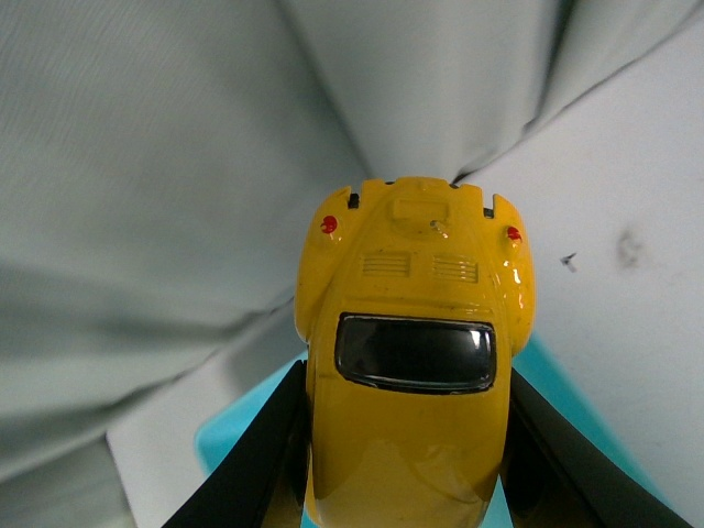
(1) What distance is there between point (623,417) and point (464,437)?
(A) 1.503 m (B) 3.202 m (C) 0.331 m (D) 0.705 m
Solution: C
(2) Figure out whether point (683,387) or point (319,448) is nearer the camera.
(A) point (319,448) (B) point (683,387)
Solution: A
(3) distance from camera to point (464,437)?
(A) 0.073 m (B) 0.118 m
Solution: A
